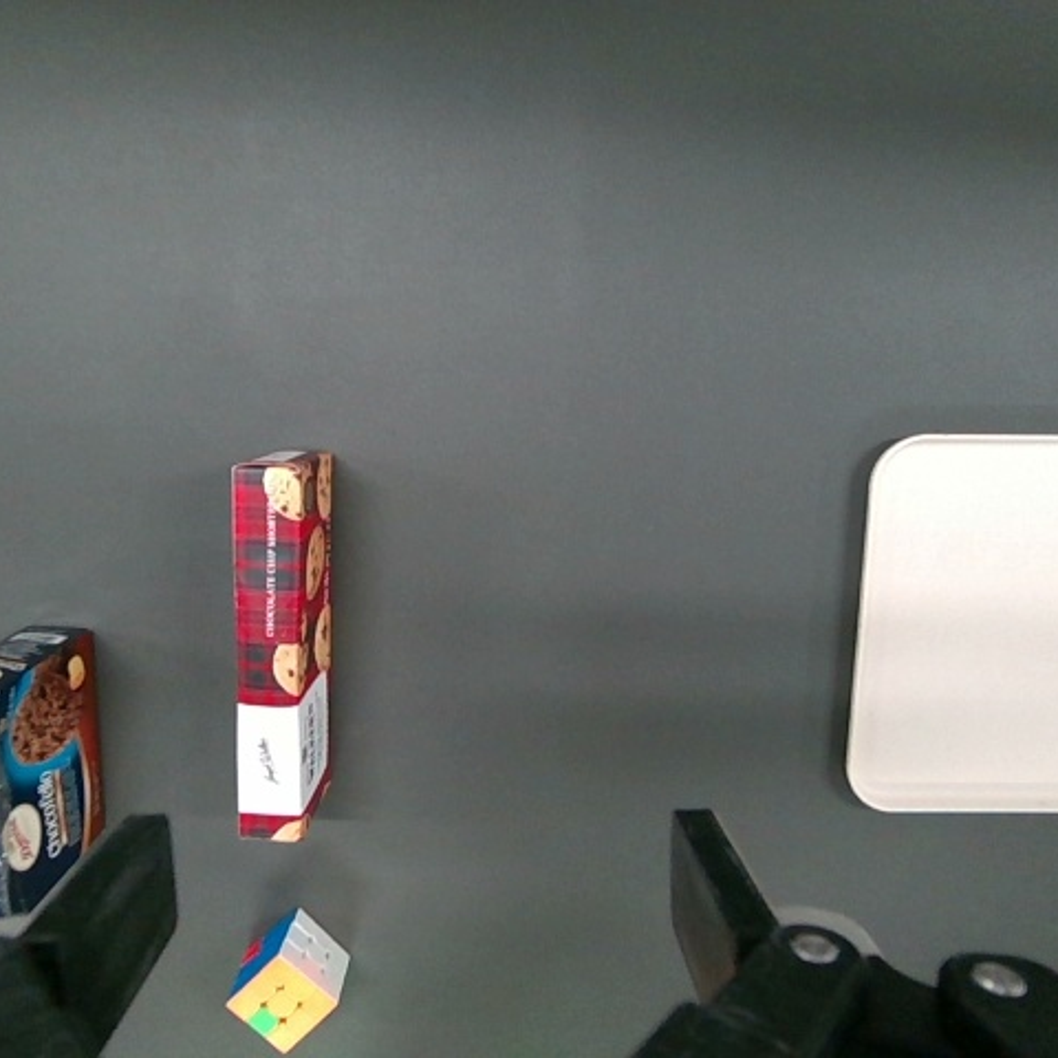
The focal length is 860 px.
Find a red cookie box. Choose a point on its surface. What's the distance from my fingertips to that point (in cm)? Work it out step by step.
Where the fingertips would meet: at (414, 814), depth: about 16.3 cm
Red cookie box: at (283, 490), depth: about 49.0 cm
Ahead = object depth - fingertip depth = 49.0 - 16.3 = 32.7 cm
Right of the fingertips: about -9.9 cm
Down from the fingertips: about -8.1 cm
Straight-line distance = sqrt(ahead^2 + right^2 + down^2) = sqrt(32.7^2 + (-9.9)^2 + (-8.1)^2) = 35.1 cm
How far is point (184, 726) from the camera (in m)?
0.603
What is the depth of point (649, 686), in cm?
59.6
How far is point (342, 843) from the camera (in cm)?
61.8
